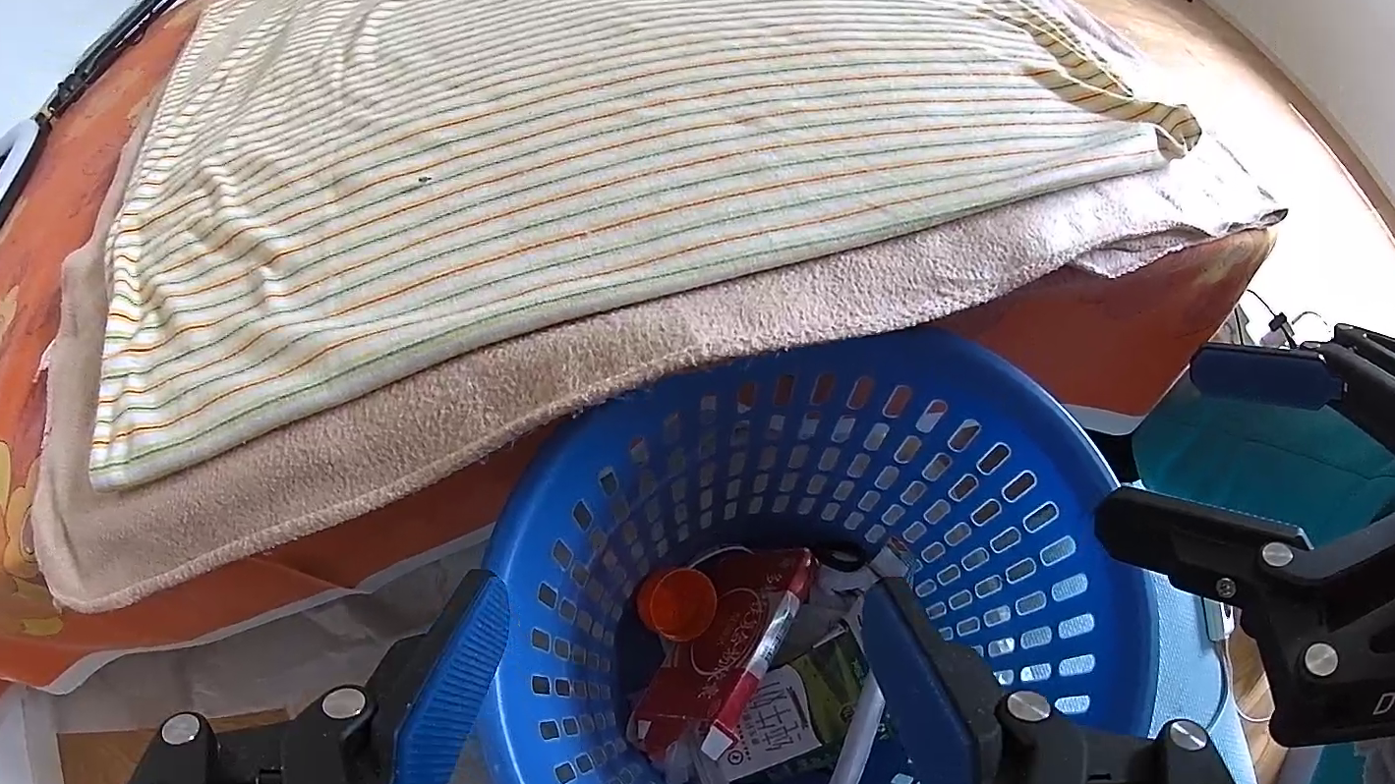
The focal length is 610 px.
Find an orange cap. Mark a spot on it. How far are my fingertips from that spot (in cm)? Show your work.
Where the fingertips would meet: pixel (678, 585), depth ≈ 13.1 cm
Orange cap: pixel (674, 603), depth ≈ 36.7 cm
Ahead = object depth − fingertip depth = 36.7 − 13.1 = 23.6 cm
Right of the fingertips ≈ -0.3 cm
Down from the fingertips ≈ 7.5 cm
Distance = √(ahead² + right² + down²) = √(23.6² + (-0.3)² + 7.5²) = 24.8 cm
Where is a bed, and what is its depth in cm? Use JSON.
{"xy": [1169, 318], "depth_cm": 27.4}
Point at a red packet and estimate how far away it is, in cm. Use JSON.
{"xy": [727, 672], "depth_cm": 31.7}
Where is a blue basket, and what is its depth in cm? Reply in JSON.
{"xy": [1111, 592], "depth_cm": 19.3}
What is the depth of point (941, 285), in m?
0.17
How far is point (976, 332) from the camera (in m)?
0.25
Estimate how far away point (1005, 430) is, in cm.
23.0
